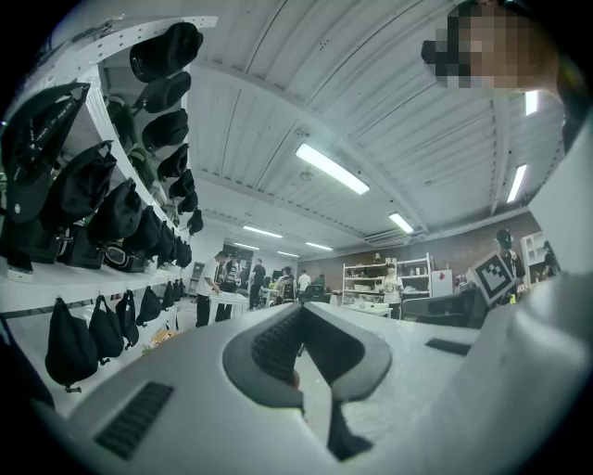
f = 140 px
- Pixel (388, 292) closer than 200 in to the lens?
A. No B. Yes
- B. Yes
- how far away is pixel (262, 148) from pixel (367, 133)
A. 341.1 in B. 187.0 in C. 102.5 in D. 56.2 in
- D. 56.2 in
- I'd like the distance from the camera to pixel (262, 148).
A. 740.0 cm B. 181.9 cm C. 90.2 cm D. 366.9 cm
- B. 181.9 cm
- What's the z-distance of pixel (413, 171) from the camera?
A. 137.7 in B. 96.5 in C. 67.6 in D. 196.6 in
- C. 67.6 in
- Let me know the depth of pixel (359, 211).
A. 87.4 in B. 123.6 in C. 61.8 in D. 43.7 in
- B. 123.6 in
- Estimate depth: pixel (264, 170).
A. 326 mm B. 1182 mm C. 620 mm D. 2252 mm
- D. 2252 mm
